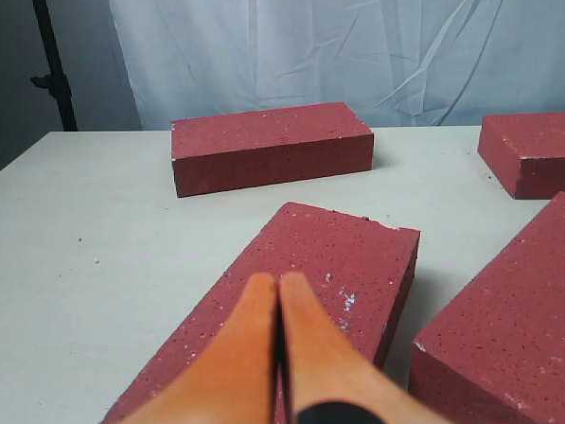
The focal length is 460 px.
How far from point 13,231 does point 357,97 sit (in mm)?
497

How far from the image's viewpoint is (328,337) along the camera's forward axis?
86 mm

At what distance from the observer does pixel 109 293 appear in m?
0.41

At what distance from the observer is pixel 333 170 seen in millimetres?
557

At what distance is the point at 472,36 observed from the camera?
0.65 metres

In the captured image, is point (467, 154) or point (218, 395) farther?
point (467, 154)

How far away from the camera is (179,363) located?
0.28 m

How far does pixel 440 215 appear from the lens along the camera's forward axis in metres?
0.49

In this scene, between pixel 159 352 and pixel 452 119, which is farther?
pixel 452 119

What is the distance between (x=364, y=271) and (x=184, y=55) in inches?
19.66

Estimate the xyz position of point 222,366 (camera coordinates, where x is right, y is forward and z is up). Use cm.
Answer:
(-1.0, 7.6, -2.5)

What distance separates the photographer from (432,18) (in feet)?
2.11

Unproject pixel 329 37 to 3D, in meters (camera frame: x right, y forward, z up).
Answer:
(0.069, 0.668, 0.254)

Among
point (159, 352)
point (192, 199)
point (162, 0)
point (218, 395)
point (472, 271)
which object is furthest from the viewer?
point (162, 0)

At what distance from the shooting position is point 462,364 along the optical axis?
0.25 m

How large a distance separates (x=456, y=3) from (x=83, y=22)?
1.816 ft

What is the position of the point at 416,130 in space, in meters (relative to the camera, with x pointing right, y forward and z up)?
(0.194, 0.675, 0.119)

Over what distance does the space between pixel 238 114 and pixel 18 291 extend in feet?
1.08

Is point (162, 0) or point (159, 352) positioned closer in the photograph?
point (159, 352)

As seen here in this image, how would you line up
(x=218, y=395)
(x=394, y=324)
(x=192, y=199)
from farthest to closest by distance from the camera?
(x=192, y=199) > (x=394, y=324) > (x=218, y=395)

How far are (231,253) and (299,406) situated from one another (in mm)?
387

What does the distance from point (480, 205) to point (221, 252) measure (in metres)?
0.28

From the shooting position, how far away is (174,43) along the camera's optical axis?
2.268 ft
